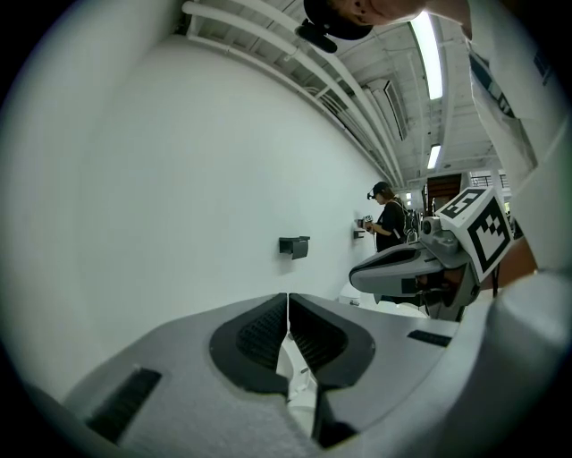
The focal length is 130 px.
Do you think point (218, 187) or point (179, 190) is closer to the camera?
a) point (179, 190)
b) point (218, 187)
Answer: a) point (179, 190)
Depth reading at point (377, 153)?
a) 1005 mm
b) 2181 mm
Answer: b) 2181 mm
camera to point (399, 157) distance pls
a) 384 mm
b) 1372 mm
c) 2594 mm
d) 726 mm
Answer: c) 2594 mm
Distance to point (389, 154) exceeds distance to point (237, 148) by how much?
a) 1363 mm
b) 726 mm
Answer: a) 1363 mm
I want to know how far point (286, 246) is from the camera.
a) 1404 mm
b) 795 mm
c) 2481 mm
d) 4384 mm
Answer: b) 795 mm
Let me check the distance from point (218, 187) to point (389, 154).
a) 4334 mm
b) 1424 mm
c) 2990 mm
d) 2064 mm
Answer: c) 2990 mm
